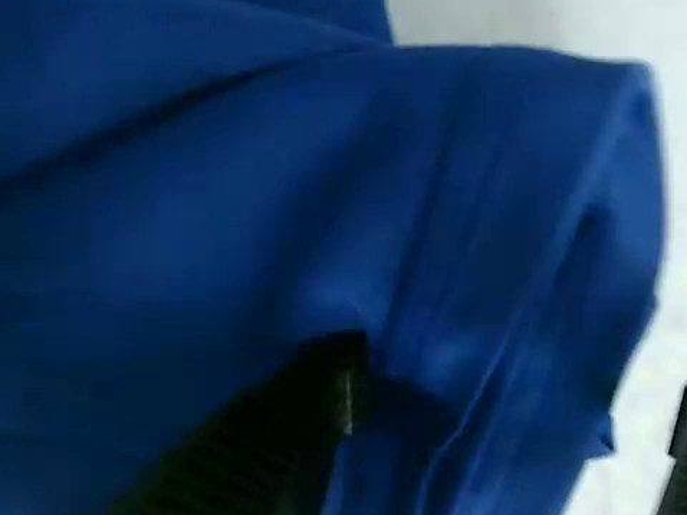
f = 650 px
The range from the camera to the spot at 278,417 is 0.104 m.
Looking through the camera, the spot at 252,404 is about 0.107 m away.
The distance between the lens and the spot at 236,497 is 0.088 m.
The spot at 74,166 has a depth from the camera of 0.140 m.
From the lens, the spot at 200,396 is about 0.145 m away.
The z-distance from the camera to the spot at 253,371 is 0.143 m.
